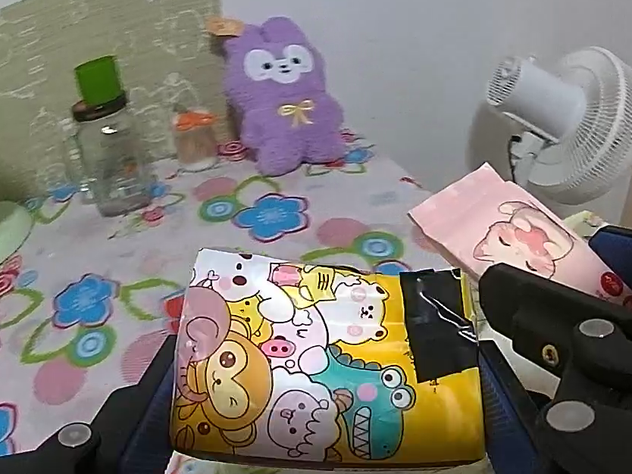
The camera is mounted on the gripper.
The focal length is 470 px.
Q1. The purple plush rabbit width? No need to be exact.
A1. 121 millimeters

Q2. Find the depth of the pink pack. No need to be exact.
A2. 137 millimeters

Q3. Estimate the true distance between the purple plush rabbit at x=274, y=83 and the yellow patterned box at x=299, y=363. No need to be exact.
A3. 514 millimeters

